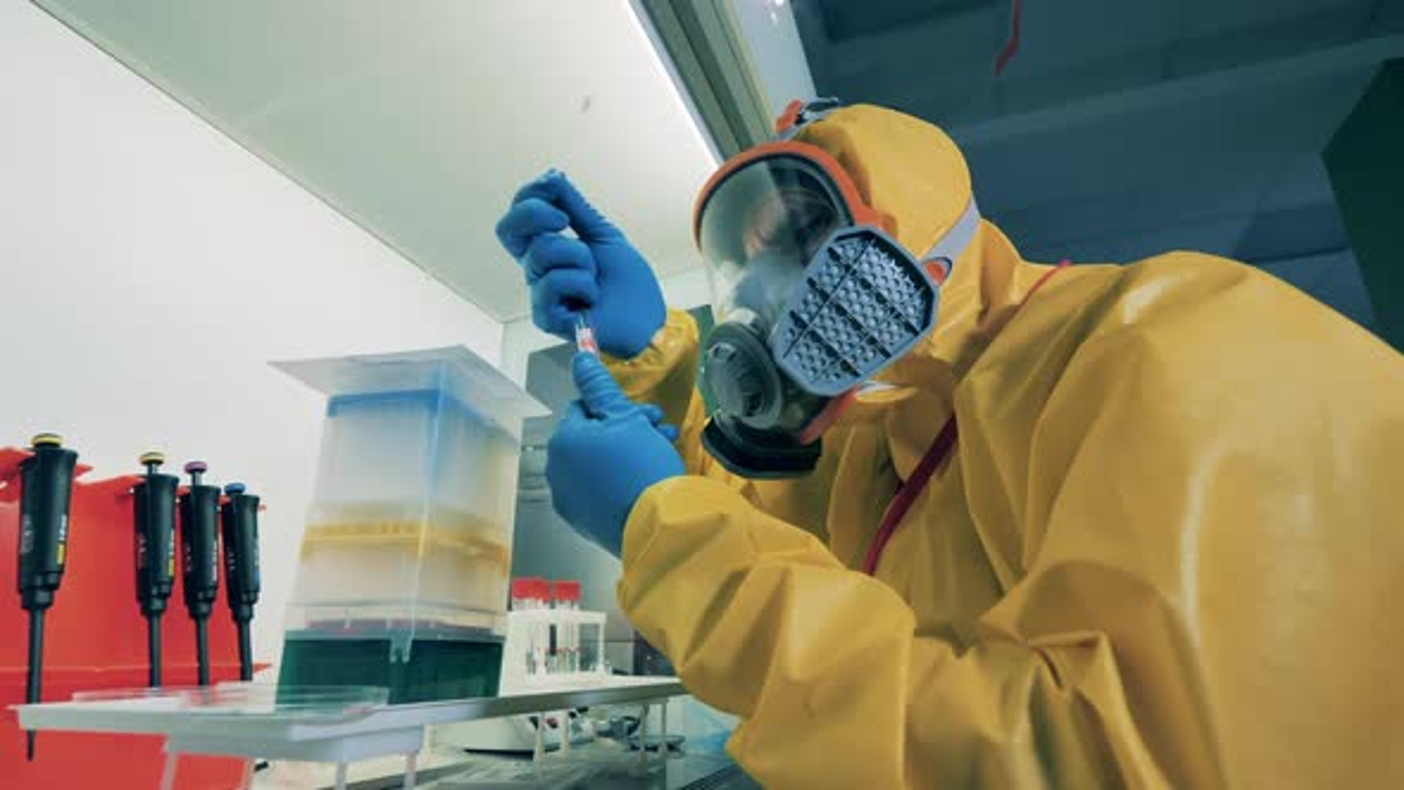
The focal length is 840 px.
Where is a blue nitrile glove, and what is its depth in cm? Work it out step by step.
Location: (605, 455)
Edge pixels: (598, 358), (600, 546)
Span in pixels = sqrt((600 - 598)^2 + (546 - 358)^2) = 188 px
Physical span ≈ 14.5 cm
Depth = focal length * physical span / span in pixels = 840 * 14.5 / 188 = 64.8 cm
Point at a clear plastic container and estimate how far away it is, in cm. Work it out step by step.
Location: (410, 498)
Edge pixels: (396, 657), (436, 350)
Span in pixels = sqrt((436 - 396)^2 + (657 - 350)^2) = 310 px
Physical span ≈ 20.5 cm
Depth = focal length * physical span / span in pixels = 840 * 20.5 / 310 = 55.5 cm
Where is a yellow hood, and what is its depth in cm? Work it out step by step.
Location: (922, 220)
Edge pixels: (865, 105), (986, 339)
Span in pixels = sqrt((986 - 865)^2 + (339 - 105)^2) = 263 px
Physical span ≈ 20.5 cm
Depth = focal length * physical span / span in pixels = 840 * 20.5 / 263 = 65.5 cm
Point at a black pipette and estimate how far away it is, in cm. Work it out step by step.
Location: (44, 543)
Edge pixels: (29, 757), (51, 434)
Span in pixels = sqrt((51 - 29)^2 + (757 - 434)^2) = 324 px
Physical span ≈ 20.9 cm
Depth = focal length * physical span / span in pixels = 840 * 20.9 / 324 = 54.2 cm
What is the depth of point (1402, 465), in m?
0.444
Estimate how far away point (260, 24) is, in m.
0.745
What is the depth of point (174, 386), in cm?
85.1
